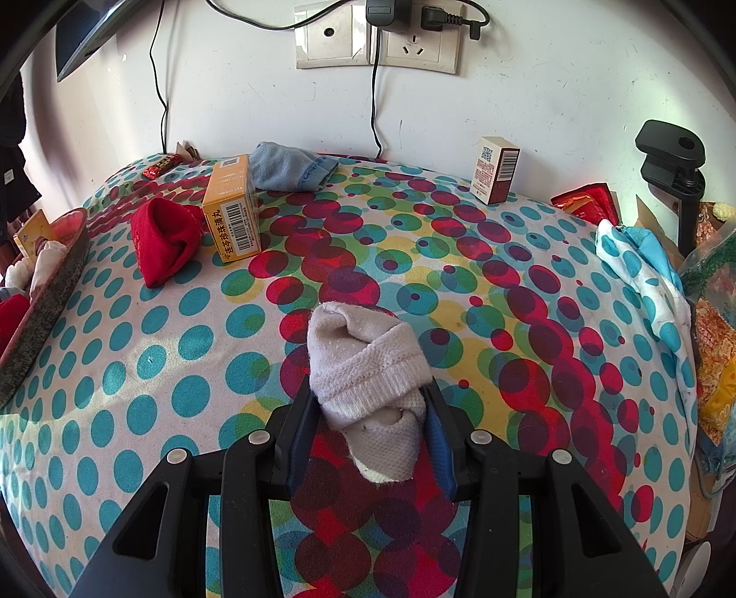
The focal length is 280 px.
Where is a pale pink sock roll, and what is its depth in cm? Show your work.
Pixel: (368, 368)
Edges: (309, 384), (425, 404)
Size in the image = √((425 − 309)² + (404 − 384)²) = 118 px
Physical size ≈ 4.2 cm
Depth = focal length × physical size ÷ size in the image = 280 × 4.2 ÷ 118 = 10.0 cm
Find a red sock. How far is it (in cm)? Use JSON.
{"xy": [161, 239], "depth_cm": 14.2}
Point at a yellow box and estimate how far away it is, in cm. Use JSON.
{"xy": [232, 216], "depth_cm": 15.9}
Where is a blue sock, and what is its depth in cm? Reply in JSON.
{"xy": [290, 173], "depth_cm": 23.2}
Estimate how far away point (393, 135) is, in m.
0.265
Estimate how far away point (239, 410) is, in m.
0.120
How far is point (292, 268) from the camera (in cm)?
18.0
